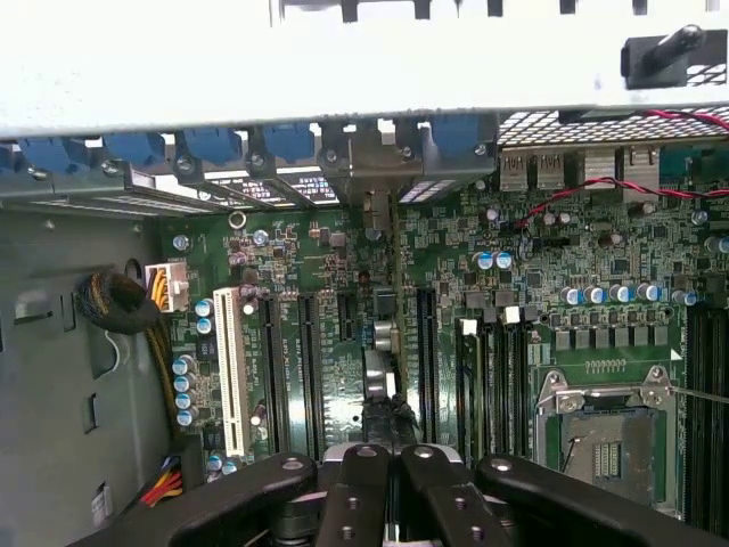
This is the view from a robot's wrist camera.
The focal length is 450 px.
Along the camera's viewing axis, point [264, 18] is 24.3 cm out.
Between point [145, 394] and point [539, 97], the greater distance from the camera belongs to point [145, 394].
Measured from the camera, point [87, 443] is 17.7 cm away.
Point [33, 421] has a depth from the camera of 15.0 cm.
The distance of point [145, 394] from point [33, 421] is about 7.3 cm.
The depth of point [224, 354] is 22.4 cm.
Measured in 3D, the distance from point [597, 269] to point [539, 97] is 18.0 cm.
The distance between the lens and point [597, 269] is 23.4 cm.
